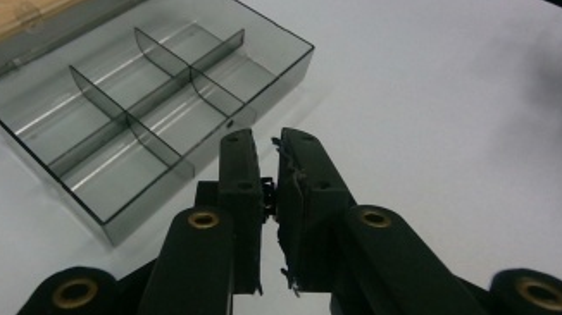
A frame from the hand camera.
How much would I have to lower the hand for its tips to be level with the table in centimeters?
roughly 11.8 cm
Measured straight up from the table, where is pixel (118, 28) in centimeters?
roughly 3.1 cm
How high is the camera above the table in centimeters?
roughly 21.5 cm
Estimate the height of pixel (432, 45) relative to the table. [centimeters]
roughly 0.0 cm
